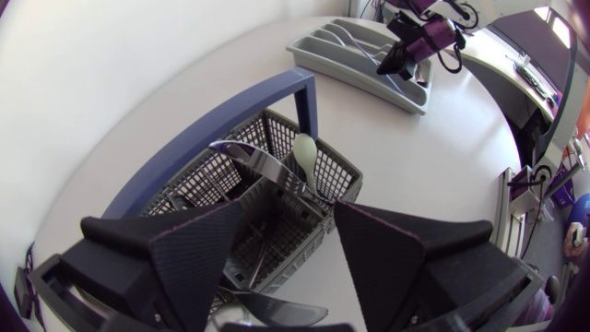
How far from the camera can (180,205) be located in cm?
21.0

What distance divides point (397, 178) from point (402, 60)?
0.209m

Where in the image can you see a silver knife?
[263, 165]

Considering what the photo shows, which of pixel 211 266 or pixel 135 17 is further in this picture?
pixel 135 17

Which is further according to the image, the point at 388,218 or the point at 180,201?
the point at 180,201

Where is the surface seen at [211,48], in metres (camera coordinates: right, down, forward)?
(-0.248, -0.339, 0.605)

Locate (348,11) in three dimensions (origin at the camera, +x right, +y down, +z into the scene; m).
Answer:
(0.268, -0.605, 0.737)

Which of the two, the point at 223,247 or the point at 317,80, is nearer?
the point at 223,247

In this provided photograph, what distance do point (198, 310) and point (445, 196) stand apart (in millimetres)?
389

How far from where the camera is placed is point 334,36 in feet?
1.679

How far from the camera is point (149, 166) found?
102 millimetres

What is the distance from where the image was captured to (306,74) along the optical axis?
14.9 centimetres

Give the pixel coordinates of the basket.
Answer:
(199, 180)

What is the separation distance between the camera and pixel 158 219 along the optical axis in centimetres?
6.0

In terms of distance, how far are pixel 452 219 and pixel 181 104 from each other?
61.9 cm

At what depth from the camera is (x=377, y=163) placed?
0.335 meters

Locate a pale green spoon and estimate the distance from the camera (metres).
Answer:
[306,151], 0.210 metres

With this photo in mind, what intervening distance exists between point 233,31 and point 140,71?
34.9 centimetres

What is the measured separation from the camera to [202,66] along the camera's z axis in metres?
0.549

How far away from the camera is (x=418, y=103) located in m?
0.404
